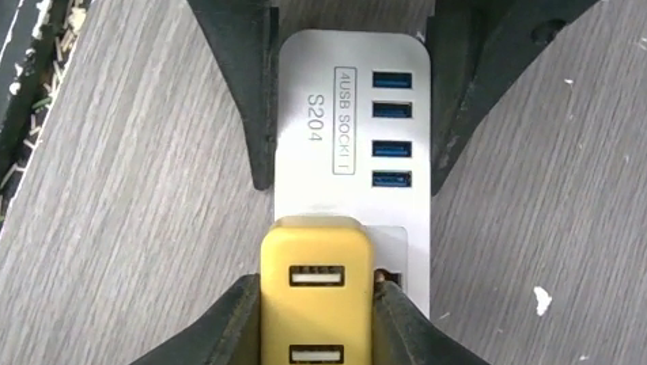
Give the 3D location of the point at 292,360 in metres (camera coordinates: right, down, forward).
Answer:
(-0.007, 0.040, 0.130)

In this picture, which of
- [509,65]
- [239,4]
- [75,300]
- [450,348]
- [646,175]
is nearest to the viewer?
[450,348]

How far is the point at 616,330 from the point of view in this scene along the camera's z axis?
0.217 meters

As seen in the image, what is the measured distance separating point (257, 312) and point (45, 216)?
0.363ft

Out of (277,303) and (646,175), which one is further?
(646,175)

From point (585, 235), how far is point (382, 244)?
8.9 centimetres

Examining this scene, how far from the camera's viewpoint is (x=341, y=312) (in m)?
0.130

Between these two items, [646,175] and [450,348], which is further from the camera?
[646,175]

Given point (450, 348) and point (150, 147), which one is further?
point (150, 147)

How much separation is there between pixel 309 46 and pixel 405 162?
46 millimetres

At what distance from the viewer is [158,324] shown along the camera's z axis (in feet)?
0.669

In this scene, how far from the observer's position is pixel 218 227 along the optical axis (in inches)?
8.19

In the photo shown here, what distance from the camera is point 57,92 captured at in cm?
20.7

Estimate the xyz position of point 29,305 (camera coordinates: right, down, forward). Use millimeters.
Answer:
(-102, 43, 201)

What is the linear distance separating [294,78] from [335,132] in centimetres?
2.1

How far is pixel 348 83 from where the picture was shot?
18.3cm

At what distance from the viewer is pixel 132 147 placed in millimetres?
208

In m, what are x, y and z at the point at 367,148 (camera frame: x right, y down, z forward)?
(0.014, -0.010, 0.182)

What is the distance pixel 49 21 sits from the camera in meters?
0.209

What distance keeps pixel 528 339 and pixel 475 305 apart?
0.024 meters

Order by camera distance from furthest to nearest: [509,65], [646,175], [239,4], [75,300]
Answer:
[646,175], [75,300], [509,65], [239,4]

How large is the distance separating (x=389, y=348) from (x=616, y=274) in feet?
0.493

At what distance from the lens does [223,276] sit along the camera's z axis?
0.679 ft
